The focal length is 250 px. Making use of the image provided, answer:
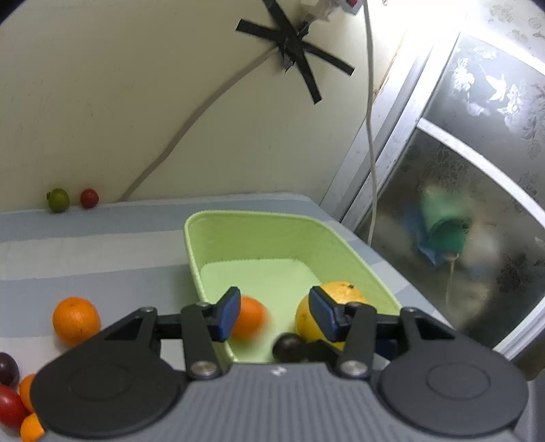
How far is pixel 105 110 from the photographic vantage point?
0.22 meters

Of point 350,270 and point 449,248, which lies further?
point 449,248

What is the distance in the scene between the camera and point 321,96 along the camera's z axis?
38.6cm

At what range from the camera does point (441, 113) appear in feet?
1.34

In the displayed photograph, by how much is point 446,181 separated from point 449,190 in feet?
0.06

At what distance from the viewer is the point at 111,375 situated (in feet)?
0.16

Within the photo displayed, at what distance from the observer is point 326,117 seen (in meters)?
0.43

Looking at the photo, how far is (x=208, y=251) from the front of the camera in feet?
0.83

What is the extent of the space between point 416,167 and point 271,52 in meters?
0.38

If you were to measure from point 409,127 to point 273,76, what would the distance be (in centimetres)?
32.4

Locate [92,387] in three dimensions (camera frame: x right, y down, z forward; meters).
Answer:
(-0.048, 0.039, 0.043)

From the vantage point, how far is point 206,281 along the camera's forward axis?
0.24 meters

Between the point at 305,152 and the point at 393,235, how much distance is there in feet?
0.91

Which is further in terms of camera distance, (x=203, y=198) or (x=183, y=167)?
(x=203, y=198)

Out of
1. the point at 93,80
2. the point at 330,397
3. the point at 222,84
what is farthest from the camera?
the point at 222,84

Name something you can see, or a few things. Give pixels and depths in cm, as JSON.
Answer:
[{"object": "tangerine", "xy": [250, 321], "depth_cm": 18.1}]

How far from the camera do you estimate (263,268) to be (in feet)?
0.93

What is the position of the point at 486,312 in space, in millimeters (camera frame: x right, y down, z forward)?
(441, 167, 384)
